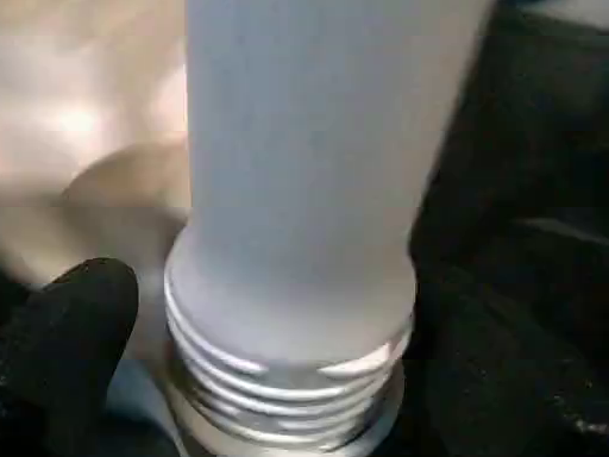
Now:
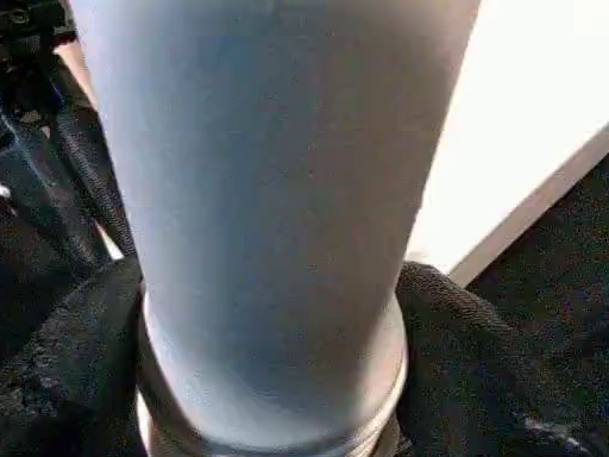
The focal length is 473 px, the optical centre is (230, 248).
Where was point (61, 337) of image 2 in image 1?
on the gripper
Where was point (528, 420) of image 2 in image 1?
on the gripper
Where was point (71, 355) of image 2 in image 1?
on the gripper
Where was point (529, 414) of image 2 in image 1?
on the gripper
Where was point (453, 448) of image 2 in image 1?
on the gripper
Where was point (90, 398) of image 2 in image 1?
on the gripper
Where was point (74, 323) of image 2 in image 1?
on the gripper
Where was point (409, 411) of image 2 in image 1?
on the gripper
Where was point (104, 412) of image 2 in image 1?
on the gripper
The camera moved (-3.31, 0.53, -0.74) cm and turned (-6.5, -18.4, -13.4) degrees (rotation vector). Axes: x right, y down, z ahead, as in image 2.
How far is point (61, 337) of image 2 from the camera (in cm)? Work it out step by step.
In image 1: it moves with the camera, so can't triangulate
Depth by eye ≈ 7.4 cm
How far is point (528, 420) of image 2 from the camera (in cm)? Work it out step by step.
In image 1: it moves with the camera, so can't triangulate
Depth by eye ≈ 6.4 cm
